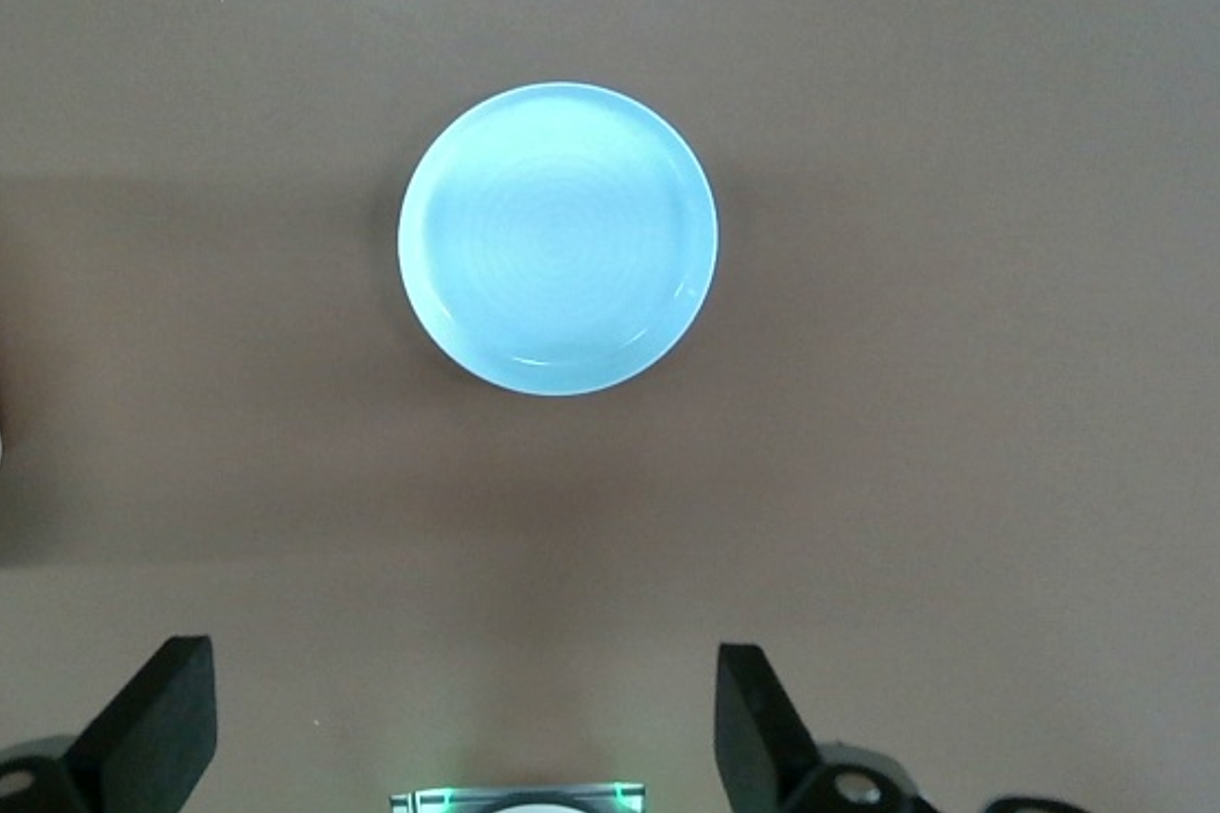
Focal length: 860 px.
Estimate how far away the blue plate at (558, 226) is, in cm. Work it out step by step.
Actual size ≈ 18.3 cm
Opposite edges: (398, 239), (714, 239)
Size in pixels = 714 - 398 = 316 px
Distance = focal length * actual size / size in pixels = 860 * 18.3 / 316 = 49.8 cm
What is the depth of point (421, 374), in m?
0.538
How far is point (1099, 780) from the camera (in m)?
0.677
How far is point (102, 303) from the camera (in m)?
0.515
